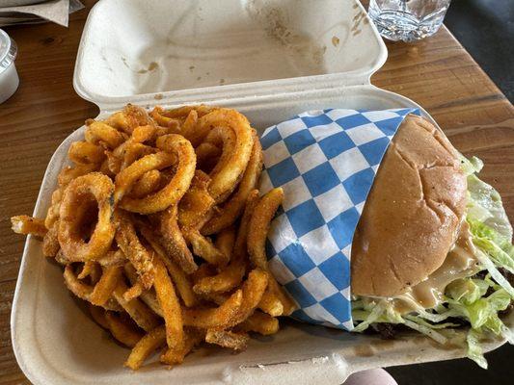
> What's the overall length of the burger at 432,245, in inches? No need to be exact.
Roughly 5 in.
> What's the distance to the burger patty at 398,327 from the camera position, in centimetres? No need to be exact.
Looks like 36 cm.
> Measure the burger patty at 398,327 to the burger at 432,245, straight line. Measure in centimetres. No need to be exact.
I get 5 cm.
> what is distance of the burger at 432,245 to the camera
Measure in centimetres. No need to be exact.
The camera is 34 cm from the burger at 432,245.
